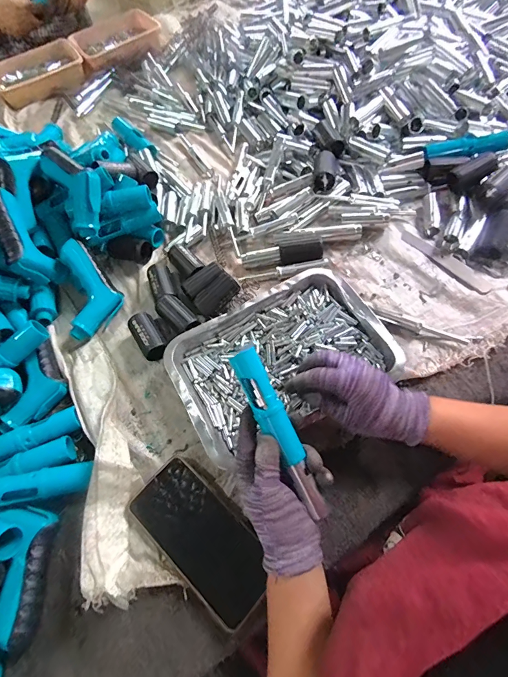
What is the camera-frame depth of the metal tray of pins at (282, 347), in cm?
44.8
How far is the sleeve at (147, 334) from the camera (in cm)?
48.4
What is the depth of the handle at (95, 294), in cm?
50.8
